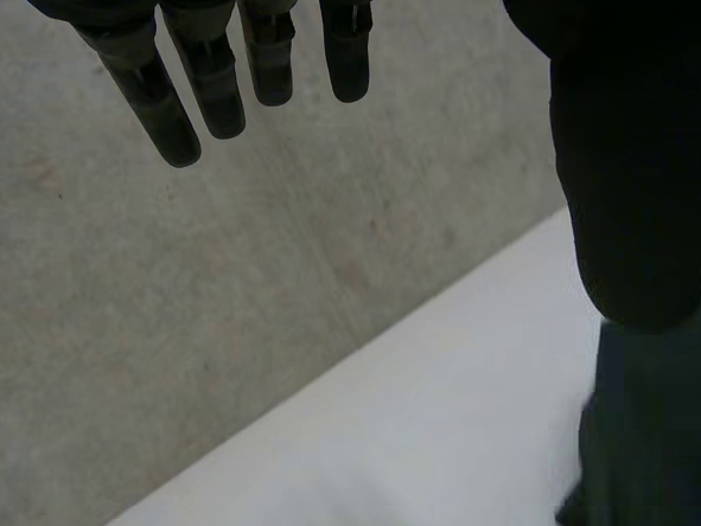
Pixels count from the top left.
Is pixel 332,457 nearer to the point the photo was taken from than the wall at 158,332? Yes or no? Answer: yes
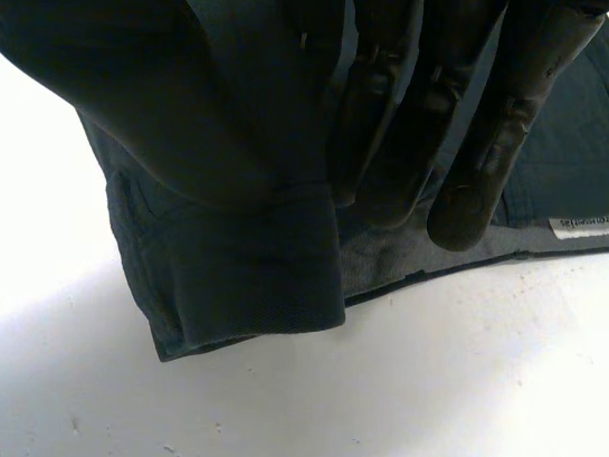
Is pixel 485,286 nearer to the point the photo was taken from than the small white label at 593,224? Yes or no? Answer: yes
